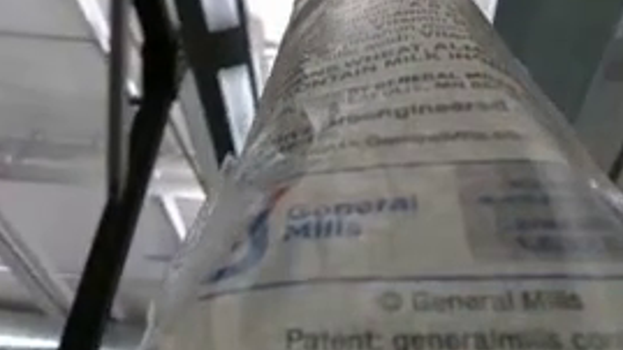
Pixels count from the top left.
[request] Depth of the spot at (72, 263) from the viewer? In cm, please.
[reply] Maybe 364.0 cm.
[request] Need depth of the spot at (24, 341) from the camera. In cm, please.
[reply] Depth: 397.6 cm.
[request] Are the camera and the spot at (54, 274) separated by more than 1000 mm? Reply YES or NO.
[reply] YES
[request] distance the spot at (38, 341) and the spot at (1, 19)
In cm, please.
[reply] Looks like 203.7 cm.
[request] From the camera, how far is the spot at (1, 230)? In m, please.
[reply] 3.368 m or so.
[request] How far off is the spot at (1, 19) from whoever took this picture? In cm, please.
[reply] It's roughly 257.0 cm from the lens.
